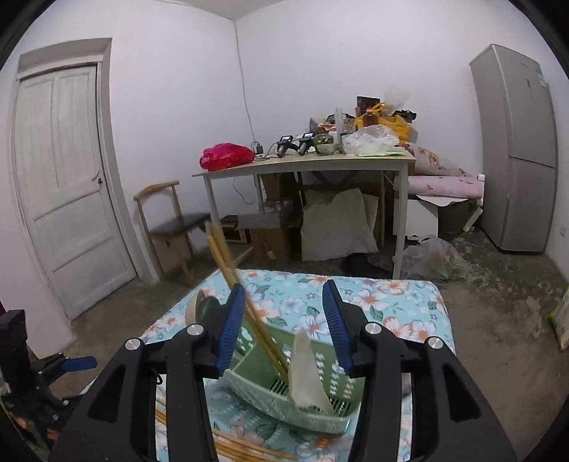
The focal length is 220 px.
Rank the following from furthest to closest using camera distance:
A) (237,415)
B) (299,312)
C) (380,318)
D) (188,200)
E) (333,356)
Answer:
1. (188,200)
2. (299,312)
3. (380,318)
4. (237,415)
5. (333,356)

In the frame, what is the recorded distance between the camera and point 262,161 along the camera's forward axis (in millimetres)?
1176

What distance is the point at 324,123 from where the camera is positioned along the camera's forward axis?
168.7cm

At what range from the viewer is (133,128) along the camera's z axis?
3.977 feet

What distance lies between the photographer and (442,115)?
1.352m

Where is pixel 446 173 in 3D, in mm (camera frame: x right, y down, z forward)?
(1426, -529, 1445)

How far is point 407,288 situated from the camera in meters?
0.383

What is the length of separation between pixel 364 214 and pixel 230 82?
204.4cm

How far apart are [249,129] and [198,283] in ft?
6.122

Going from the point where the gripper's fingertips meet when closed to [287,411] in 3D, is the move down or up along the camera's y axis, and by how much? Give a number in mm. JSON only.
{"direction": "down", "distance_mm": 126}

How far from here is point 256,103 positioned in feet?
7.229

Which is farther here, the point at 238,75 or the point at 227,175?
the point at 238,75

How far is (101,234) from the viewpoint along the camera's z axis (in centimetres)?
129.5

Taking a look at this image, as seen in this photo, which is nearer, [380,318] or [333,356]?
[333,356]

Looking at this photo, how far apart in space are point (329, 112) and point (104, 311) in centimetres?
263.7

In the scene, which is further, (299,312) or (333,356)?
(299,312)

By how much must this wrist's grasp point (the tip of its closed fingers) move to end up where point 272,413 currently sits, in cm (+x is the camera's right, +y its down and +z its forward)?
(-1.1, 16.9, 6.0)

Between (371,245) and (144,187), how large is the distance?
67.44 inches

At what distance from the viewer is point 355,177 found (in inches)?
69.13

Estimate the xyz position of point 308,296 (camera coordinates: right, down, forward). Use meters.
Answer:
(0.052, 0.119, 0.408)

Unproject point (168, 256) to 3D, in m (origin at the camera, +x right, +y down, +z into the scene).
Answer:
(-0.914, 0.175, 1.597)

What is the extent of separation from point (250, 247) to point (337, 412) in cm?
170.3

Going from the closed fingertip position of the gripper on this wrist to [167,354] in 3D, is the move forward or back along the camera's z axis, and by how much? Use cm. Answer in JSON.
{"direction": "back", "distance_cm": 6.7}

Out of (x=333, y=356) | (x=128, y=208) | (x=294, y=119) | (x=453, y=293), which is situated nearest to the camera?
(x=333, y=356)

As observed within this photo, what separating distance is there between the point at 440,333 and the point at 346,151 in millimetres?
881

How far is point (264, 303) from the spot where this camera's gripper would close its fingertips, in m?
0.301

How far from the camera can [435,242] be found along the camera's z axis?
1.095 metres
